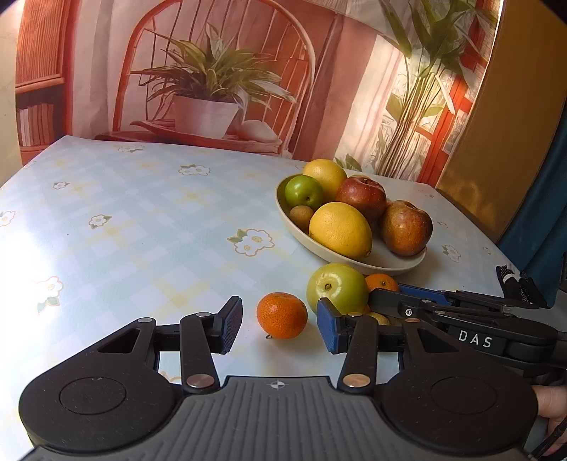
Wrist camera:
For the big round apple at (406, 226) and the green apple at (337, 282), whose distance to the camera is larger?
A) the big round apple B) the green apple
A
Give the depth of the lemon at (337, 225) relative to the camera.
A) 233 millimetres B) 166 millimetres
A
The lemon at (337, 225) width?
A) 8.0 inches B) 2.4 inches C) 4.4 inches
B
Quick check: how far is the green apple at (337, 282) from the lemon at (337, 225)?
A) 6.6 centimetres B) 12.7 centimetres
A
